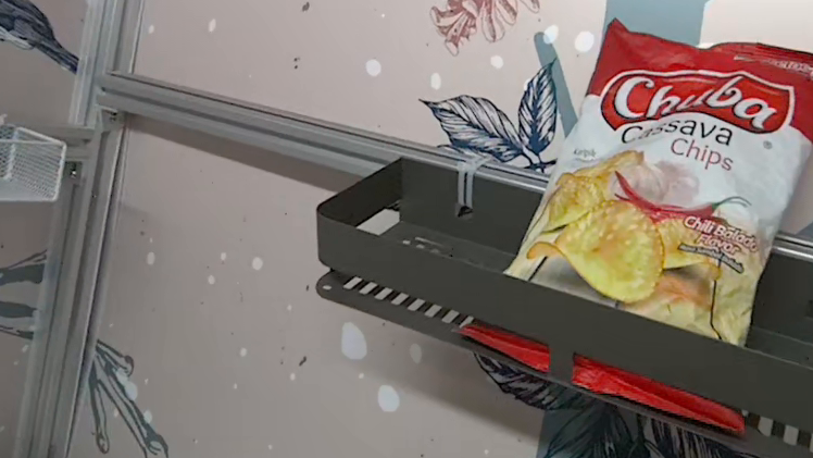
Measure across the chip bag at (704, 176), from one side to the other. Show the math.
True size ≈ 15.8 cm
Edges: (574, 128), (785, 207)
Apparent size = √((785 − 574)² + (207 − 128)²) = 225 px
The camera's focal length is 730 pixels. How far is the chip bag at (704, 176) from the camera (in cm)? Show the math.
Depth = focal length × true size ÷ apparent size = 730 × 15.8 ÷ 225 = 51.3 cm
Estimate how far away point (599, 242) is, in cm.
46.6
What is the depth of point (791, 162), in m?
0.488
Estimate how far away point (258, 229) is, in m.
0.756
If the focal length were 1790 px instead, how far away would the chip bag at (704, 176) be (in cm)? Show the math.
Depth = focal length × true size ÷ apparent size = 1790 × 15.8 ÷ 225 = 125.7 cm
